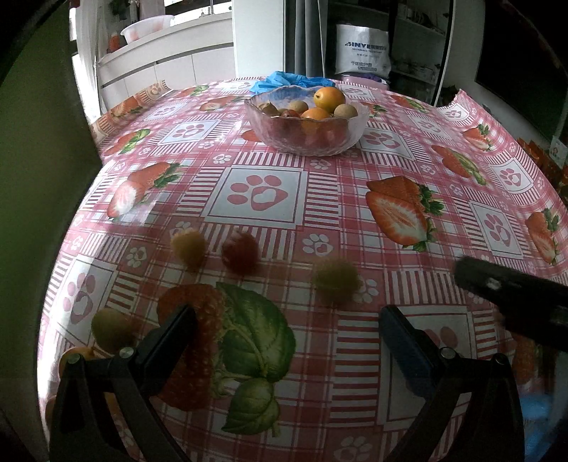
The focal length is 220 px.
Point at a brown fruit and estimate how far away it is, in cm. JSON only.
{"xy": [239, 251], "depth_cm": 12.6}
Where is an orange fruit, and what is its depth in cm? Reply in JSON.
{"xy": [328, 98], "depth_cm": 19.7}
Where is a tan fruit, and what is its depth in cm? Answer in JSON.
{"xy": [348, 111], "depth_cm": 19.2}
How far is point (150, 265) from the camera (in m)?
0.132
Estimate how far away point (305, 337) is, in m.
0.108
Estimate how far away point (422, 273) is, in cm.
12.8
